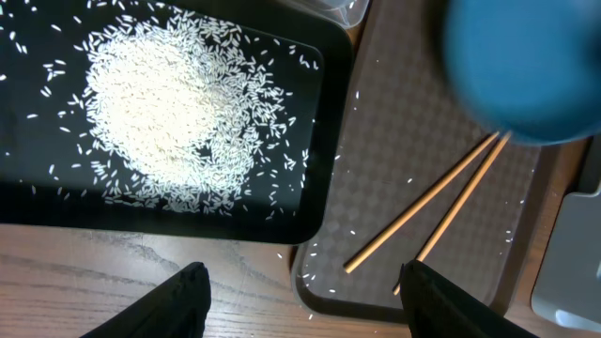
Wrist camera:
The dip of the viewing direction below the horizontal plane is 72 deg.
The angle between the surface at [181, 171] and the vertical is 90 deg.
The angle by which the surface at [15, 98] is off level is 1 deg.
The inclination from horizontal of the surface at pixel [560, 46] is 23 deg.
